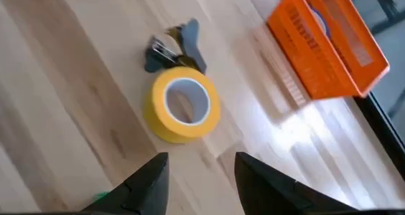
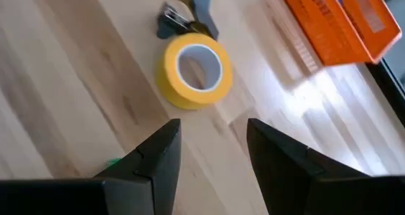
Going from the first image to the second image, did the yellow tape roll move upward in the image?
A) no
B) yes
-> B
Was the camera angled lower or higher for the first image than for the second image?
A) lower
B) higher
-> B
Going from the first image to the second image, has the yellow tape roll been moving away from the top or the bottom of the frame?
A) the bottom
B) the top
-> A
